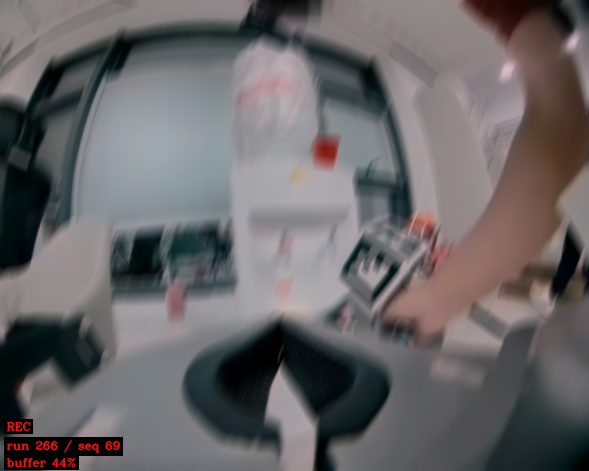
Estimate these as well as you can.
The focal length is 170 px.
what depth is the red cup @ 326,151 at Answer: About 406 mm.
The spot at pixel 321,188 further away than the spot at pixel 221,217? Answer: No.
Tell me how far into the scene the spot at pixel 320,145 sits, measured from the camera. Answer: About 404 mm.
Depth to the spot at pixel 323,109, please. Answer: About 1077 mm.
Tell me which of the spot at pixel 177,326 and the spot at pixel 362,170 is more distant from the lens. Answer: The spot at pixel 362,170.
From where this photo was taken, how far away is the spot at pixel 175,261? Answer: About 858 mm.
